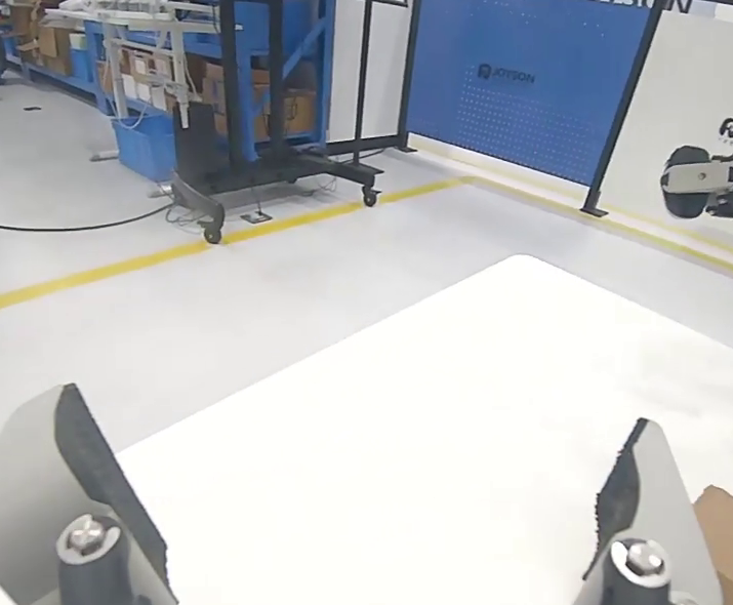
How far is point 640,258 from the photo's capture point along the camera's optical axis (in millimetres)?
2598

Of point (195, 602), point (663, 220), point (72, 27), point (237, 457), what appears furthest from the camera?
point (72, 27)

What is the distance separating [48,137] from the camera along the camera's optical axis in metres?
3.274

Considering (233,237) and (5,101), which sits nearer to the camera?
(233,237)

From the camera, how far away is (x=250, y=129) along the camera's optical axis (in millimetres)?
2798

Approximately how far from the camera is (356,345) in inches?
20.85

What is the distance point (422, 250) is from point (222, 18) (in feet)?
4.144

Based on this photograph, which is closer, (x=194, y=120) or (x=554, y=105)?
(x=194, y=120)

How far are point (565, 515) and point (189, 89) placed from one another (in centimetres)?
268.9

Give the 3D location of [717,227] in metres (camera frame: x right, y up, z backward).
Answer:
(1.944, 0.426, -2.752)

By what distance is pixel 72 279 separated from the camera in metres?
1.767

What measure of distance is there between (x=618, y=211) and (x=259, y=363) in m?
2.561

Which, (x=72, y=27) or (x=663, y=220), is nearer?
(x=663, y=220)

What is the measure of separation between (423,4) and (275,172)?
1794mm

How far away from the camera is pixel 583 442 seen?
44.5 centimetres

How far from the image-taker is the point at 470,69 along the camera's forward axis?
348.3 cm

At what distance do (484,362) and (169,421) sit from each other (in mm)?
939

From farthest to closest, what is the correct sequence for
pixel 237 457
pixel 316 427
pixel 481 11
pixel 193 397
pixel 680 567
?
1. pixel 481 11
2. pixel 193 397
3. pixel 316 427
4. pixel 237 457
5. pixel 680 567

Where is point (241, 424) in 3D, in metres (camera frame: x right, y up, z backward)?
(-0.106, -0.102, -0.406)

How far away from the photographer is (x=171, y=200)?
254.4cm

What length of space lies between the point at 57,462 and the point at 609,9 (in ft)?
11.304

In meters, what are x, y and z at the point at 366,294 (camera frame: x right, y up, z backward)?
(0.000, 0.026, -1.926)

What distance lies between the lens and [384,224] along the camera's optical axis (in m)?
2.606
